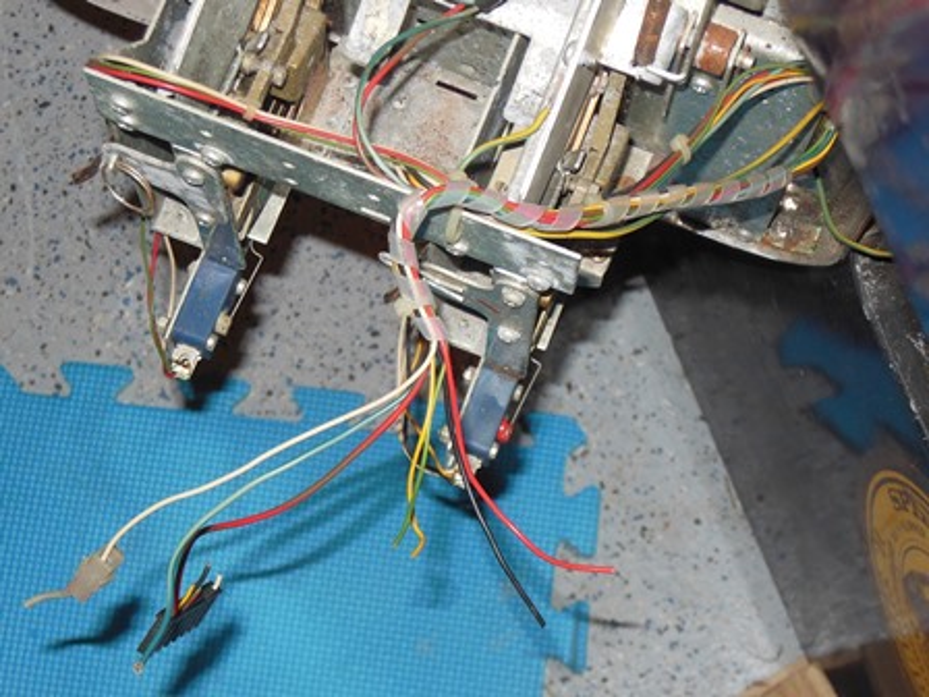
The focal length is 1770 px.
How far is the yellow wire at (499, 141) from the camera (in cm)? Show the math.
Edges: (459, 167), (548, 115)
Physical size ≈ 3.5 cm
Size in the image = √((548 - 459)² + (167 - 115)²) = 103 px
Distance from the camera = focal length × physical size / size in the image = 1770 × 3.5 / 103 = 60.1 cm
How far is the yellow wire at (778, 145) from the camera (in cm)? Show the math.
Edges: (728, 178), (822, 102)
Physical size ≈ 4.2 cm
Size in the image = √((822 - 728)² + (178 - 102)²) = 121 px
Distance from the camera = focal length × physical size / size in the image = 1770 × 4.2 / 121 = 61.4 cm
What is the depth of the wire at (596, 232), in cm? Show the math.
Edges: (531, 233), (662, 215)
Physical size ≈ 4.5 cm
Size in the image = √((662 - 531)² + (233 - 215)²) = 132 px
Distance from the camera = focal length × physical size / size in the image = 1770 × 4.5 / 132 = 60.3 cm
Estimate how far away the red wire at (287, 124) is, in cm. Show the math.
Edges: (105, 55), (449, 182)
Physical size ≈ 12.4 cm
Size in the image = √((449 - 105)² + (182 - 55)²) = 367 px
Distance from the camera = focal length × physical size / size in the image = 1770 × 12.4 / 367 = 59.8 cm
